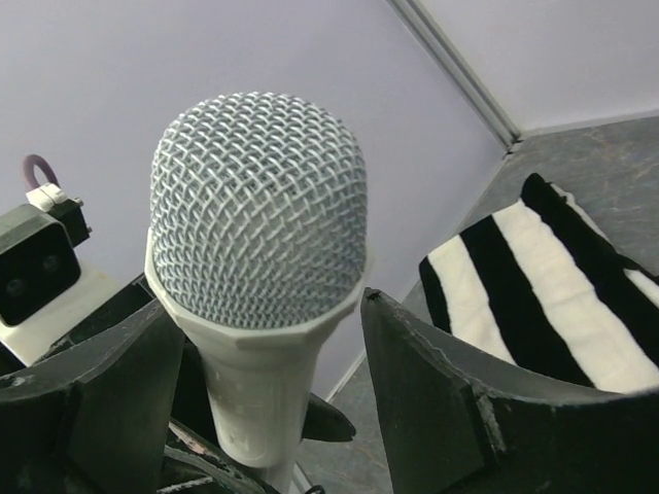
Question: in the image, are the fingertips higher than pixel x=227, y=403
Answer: yes

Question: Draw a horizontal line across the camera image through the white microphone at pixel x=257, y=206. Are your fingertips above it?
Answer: no

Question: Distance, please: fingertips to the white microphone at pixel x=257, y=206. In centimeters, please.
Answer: about 7.4 cm

